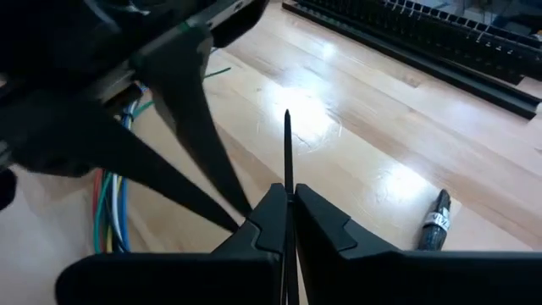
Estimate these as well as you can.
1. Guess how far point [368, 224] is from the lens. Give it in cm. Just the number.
18.3
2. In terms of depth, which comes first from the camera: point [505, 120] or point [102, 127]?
point [102, 127]
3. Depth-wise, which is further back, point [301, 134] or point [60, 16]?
point [301, 134]
